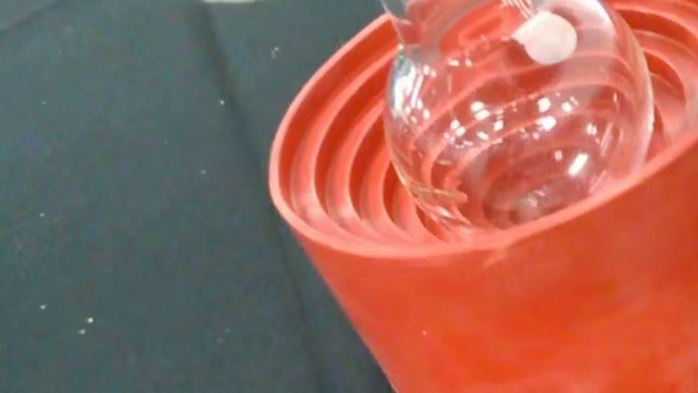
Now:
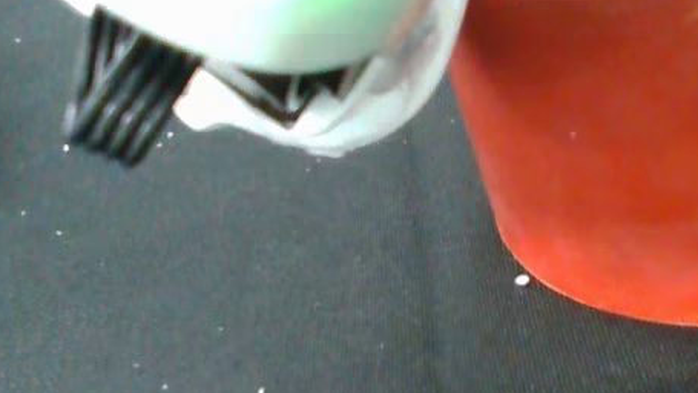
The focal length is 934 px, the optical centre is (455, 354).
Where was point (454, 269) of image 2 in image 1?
out of view
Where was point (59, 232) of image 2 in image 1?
out of view
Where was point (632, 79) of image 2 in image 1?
[456, 301]
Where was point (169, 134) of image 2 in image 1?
[90, 318]
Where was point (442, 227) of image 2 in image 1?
[342, 379]
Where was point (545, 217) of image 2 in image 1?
[418, 381]
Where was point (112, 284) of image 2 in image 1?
out of view
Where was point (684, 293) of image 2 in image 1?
out of view
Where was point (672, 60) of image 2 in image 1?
[480, 289]
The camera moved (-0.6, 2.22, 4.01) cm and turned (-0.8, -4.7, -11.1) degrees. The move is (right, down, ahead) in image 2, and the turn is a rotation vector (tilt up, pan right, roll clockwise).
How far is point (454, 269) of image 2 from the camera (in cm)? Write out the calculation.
Match in image 1: out of view, so can't triangulate
Estimated depth ≈ 15.9 cm
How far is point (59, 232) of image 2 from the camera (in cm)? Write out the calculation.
Match in image 1: out of view, so can't triangulate
Estimated depth ≈ 20.7 cm
